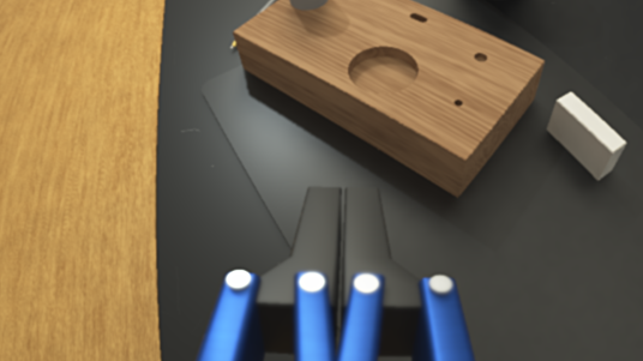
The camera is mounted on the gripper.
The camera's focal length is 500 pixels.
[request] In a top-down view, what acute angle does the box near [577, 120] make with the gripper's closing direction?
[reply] 58 degrees.
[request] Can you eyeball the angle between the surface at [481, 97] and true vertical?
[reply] 90 degrees.
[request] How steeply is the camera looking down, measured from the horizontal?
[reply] 55 degrees.
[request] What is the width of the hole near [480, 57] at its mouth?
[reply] 1.0 cm.
